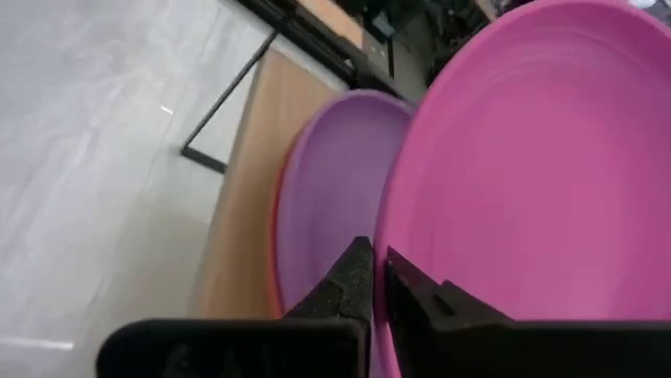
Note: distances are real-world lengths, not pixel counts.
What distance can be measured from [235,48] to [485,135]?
13.26 inches

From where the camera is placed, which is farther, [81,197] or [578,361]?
[81,197]

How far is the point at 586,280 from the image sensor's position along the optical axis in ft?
0.520

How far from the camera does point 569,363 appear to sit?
36 millimetres

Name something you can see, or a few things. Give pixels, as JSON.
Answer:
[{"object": "purple plate", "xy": [336, 189]}]

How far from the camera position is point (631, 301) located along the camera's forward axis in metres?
0.162

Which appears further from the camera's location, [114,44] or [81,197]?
[114,44]

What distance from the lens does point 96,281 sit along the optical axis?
22.2 centimetres

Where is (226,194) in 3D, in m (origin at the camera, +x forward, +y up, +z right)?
(0.151, -0.002, -0.049)

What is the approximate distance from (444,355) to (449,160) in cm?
8.7

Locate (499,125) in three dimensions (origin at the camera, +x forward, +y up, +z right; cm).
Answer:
(13.6, 2.6, 6.5)

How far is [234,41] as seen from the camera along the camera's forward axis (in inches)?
15.30

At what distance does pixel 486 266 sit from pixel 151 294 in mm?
223

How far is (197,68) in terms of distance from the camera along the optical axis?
1.117ft

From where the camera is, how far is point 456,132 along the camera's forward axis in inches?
5.02

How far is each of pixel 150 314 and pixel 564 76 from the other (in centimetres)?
28.1

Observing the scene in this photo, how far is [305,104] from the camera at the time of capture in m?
0.207
